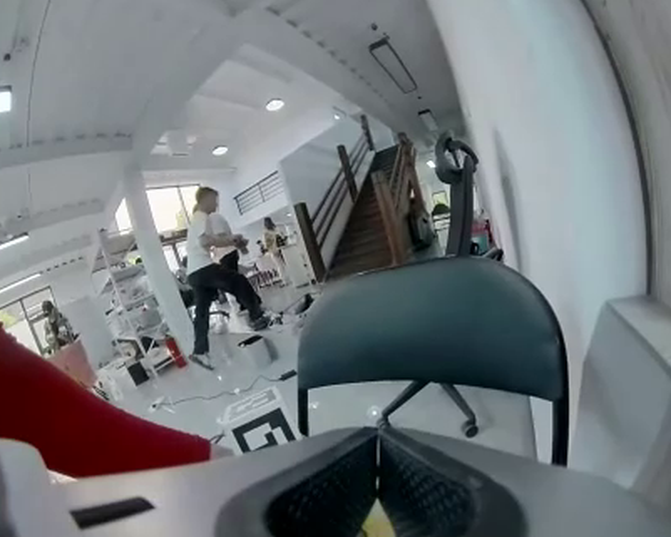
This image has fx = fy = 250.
[request] Depth estimate for pixel column 173, row 311, please.
[reply] 113.3 inches
[request] Roughly how much farther back than pixel column 380, row 492 is pixel column 417, row 422?
[reply] 33.0 inches
[request] Given pixel column 608, row 240 and pixel column 307, row 238, return the one closer to the camera.
[reply] pixel column 608, row 240
[request] the depth at pixel column 581, row 134?
[reply] 7.5 inches
[request] distance camera pixel column 476, row 437
[reply] 28.9 inches
[request] Length of the straight line joining pixel column 608, row 240 and pixel column 476, row 437?
[reply] 35.5 inches
